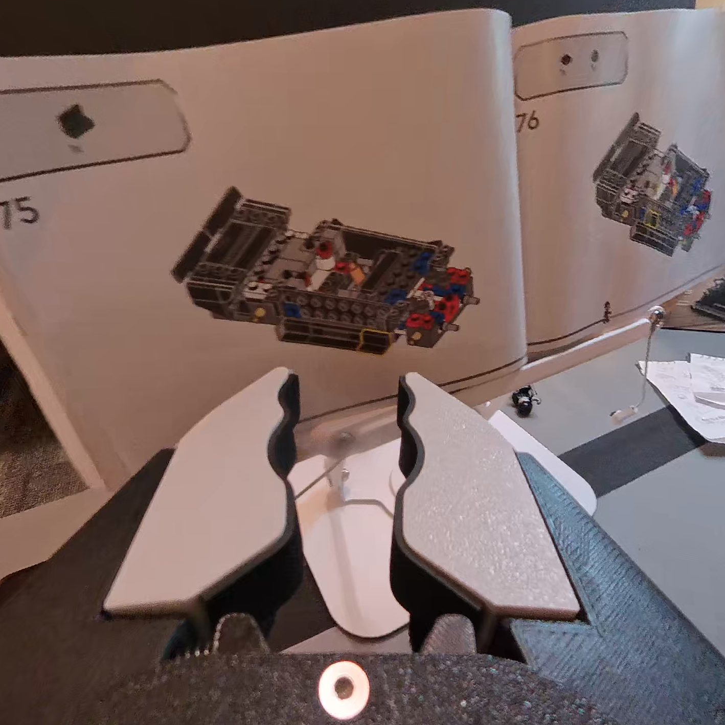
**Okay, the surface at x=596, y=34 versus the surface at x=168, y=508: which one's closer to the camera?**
the surface at x=168, y=508

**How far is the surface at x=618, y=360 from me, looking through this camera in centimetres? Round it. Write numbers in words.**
forty-seven centimetres

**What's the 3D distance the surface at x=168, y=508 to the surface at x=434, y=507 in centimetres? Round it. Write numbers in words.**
five centimetres

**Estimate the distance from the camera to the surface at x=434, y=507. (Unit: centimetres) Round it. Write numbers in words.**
eight centimetres

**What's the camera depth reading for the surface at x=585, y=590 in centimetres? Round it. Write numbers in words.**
six centimetres

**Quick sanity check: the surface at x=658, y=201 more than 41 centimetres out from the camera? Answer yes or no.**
no

